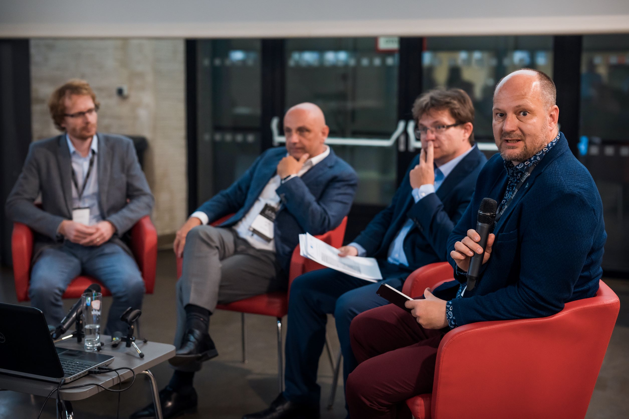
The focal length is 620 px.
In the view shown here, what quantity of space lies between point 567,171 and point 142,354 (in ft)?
4.63

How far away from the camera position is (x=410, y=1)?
381cm

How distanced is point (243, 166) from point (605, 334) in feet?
13.9

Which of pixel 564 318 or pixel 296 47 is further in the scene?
pixel 296 47

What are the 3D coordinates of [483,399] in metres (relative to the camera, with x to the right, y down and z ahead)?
(0.46, 0.52, 1.70)

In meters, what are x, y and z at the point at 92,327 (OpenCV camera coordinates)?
(-0.77, 0.41, 2.17)

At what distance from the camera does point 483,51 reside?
486 centimetres

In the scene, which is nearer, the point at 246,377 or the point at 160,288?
the point at 246,377

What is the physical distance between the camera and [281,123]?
525 cm

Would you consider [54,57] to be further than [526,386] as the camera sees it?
Yes

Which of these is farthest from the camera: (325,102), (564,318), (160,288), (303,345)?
(325,102)

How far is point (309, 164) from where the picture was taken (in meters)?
2.99

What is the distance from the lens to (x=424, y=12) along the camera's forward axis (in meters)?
3.78

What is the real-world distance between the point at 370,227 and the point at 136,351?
119 cm

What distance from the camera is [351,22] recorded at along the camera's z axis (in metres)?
3.92

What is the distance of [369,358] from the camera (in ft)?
6.95

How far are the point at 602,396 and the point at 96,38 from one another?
12.5 ft

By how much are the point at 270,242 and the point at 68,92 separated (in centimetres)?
129

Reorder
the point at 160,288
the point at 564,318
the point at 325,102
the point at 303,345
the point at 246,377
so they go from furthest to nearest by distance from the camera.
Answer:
the point at 325,102
the point at 160,288
the point at 246,377
the point at 303,345
the point at 564,318

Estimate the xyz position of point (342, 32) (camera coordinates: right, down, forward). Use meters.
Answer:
(0.18, -1.12, 3.94)

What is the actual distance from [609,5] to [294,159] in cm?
197

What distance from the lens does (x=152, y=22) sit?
4219 mm

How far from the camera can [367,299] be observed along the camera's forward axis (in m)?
2.33
